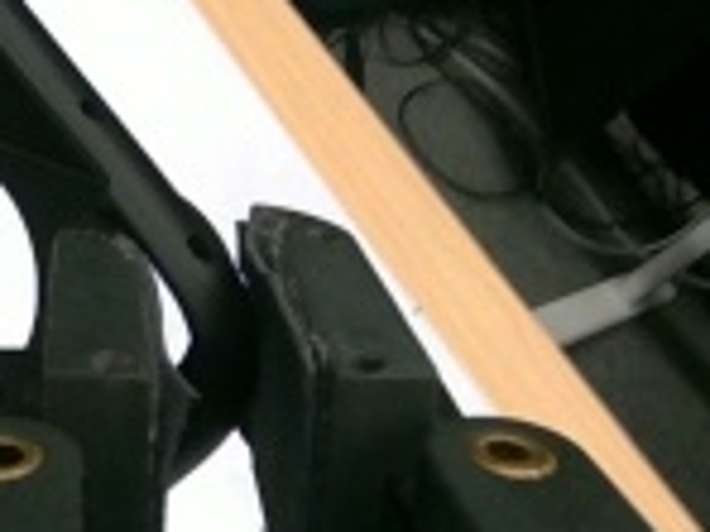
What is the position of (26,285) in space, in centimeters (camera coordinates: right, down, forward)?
(-11.1, 0.7, 34.1)

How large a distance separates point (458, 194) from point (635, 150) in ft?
1.589

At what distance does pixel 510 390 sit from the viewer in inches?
19.40

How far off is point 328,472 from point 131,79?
38.3 centimetres

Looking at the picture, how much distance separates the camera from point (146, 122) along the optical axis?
427mm

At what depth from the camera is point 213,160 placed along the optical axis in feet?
1.434

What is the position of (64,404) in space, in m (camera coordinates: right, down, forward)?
(-0.021, 0.010, 0.072)

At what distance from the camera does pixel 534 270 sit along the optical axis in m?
1.768

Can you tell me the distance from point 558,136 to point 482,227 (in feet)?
0.702

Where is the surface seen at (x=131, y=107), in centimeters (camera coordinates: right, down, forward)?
(-9.3, -6.6, 42.7)

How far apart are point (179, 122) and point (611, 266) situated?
5.046 ft

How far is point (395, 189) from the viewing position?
538 millimetres

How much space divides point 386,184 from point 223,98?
0.107 m

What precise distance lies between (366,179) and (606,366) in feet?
4.111

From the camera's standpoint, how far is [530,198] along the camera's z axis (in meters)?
1.888

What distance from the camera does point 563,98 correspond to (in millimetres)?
1848

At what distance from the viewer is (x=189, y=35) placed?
0.480 metres

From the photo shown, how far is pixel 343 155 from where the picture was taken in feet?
1.741
